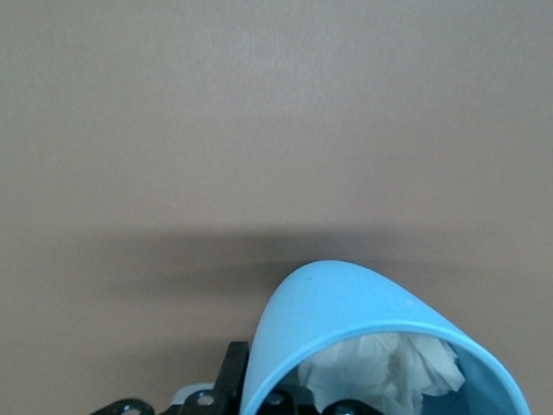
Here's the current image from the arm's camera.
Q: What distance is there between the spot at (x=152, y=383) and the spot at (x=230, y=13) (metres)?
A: 0.185m.
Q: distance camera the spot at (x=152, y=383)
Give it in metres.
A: 0.215m.
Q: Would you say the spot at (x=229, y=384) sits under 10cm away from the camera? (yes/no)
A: No.
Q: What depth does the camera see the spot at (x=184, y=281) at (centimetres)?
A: 20.8cm.
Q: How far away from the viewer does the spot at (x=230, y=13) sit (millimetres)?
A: 190mm.
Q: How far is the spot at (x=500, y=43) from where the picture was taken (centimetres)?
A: 19.2cm.
